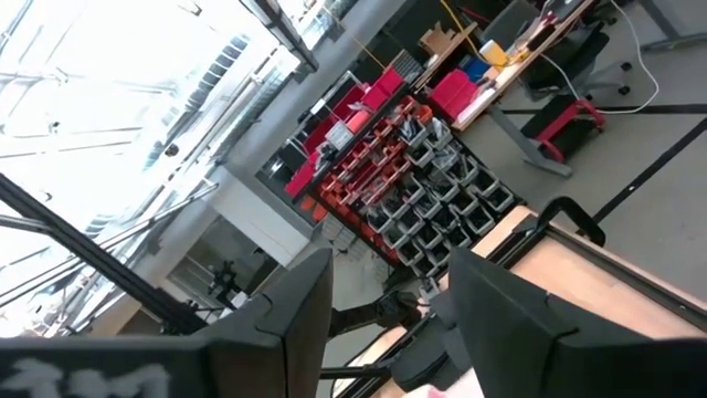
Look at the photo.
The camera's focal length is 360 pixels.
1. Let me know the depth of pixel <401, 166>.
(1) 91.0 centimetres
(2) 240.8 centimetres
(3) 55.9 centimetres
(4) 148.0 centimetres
(2) 240.8 centimetres
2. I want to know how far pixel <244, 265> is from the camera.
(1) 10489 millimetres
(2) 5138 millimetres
(2) 5138 millimetres
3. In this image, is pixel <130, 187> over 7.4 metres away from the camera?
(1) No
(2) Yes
(1) No
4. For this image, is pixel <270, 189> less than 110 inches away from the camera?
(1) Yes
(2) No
(2) No
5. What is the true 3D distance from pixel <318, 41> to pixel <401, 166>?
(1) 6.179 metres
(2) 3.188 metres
(2) 3.188 metres
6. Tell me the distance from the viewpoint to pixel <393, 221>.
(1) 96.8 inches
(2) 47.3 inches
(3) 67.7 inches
(1) 96.8 inches
